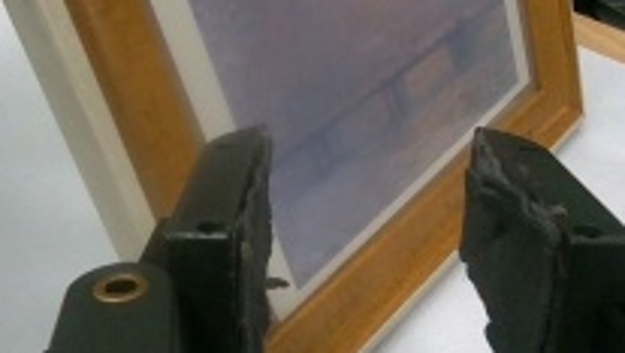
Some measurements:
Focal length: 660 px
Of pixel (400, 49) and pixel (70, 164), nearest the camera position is pixel (400, 49).
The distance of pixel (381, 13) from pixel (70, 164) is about 0.172 meters.
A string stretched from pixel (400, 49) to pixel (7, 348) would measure 0.177 meters.
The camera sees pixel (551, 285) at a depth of 0.076 meters.
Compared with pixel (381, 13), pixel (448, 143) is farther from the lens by 0.035 meters.
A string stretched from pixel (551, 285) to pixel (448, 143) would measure 0.194 meters.
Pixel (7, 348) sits 0.234 meters from the camera.
